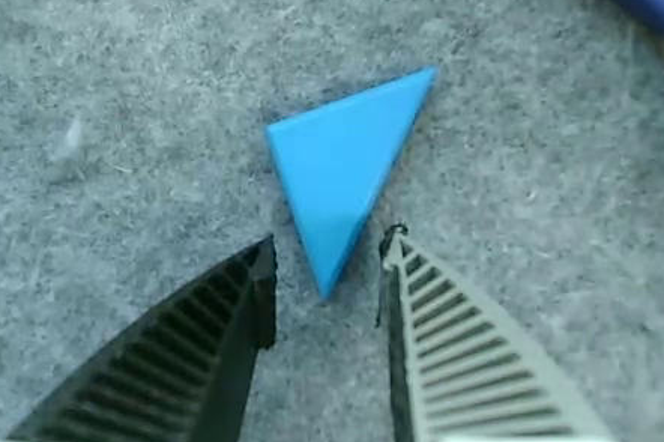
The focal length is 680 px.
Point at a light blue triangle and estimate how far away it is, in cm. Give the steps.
Position in the image: (343, 169)
Edge pixels: (265, 130), (382, 185)
Span in pixels = √((382 - 265)² + (185 - 130)²) = 129 px
Real span ≈ 2.5 cm
Depth = focal length × real span / span in pixels = 680 × 2.5 / 129 = 13.2 cm
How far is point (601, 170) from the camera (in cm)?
12.8
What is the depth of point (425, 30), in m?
0.135
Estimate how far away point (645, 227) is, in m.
0.126
